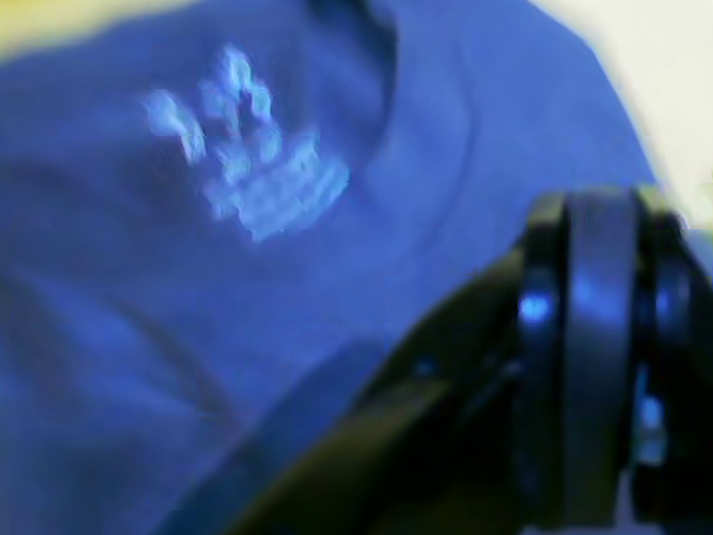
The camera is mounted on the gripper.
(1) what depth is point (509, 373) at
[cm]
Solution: 9 cm
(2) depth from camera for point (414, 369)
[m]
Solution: 0.09 m
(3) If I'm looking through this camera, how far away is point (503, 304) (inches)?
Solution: 4 in
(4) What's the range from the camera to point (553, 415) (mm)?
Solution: 96 mm
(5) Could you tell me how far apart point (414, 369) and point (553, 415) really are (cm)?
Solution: 2 cm
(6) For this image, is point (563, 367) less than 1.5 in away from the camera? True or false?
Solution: false
